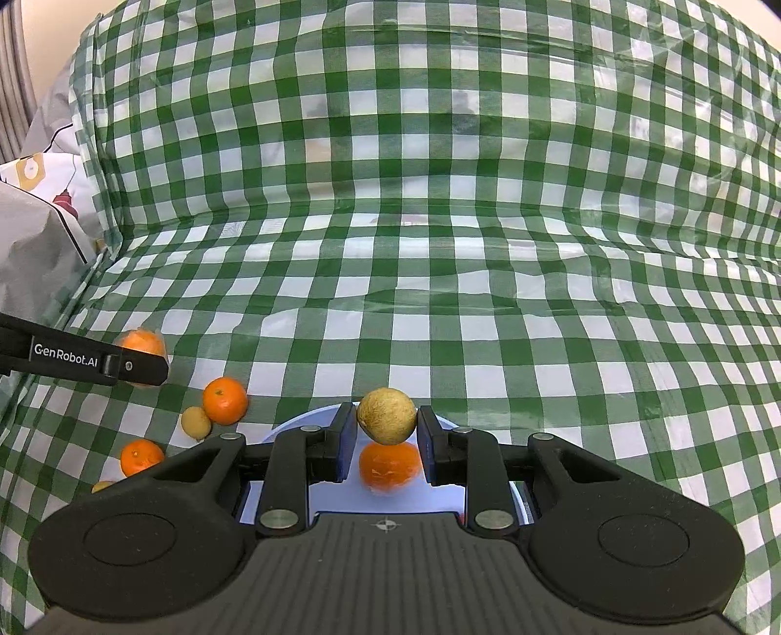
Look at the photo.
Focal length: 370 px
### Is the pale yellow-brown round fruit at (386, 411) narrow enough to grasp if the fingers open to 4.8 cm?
Yep.

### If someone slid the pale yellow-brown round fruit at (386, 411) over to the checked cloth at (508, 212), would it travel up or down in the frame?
Up.

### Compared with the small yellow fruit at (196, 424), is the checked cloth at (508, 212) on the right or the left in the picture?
Right.

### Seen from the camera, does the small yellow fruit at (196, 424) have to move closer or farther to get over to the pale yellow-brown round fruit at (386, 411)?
Closer.

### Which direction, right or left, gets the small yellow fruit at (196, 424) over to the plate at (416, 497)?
Right.

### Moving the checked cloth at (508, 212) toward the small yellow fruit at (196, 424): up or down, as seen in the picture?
Down.

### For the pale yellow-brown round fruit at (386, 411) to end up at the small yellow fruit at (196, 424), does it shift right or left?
Left.

